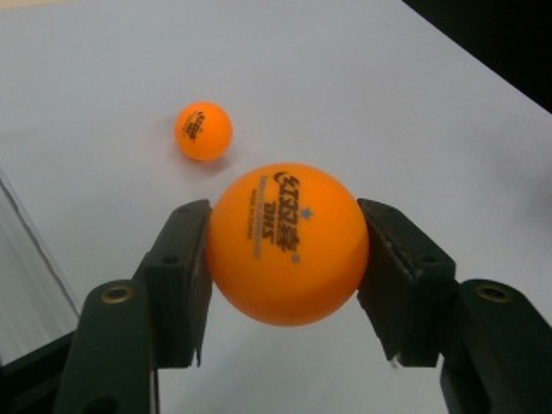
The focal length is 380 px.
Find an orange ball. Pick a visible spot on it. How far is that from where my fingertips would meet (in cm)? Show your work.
Where the fingertips would meet: at (278, 231), depth ≈ 11.4 cm
Orange ball: at (202, 131), depth ≈ 24.1 cm
Forward = object depth - fingertip depth = 24.1 - 11.4 = 12.7 cm
Right of the fingertips ≈ -3.8 cm
Down from the fingertips ≈ -5.6 cm
Straight-line distance = √(forward² + right² + down²) = √(12.7² + (-3.8)² + (-5.6)²) = 14.4 cm
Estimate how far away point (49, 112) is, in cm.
25.7
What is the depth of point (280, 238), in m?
0.067
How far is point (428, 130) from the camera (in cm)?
37.6
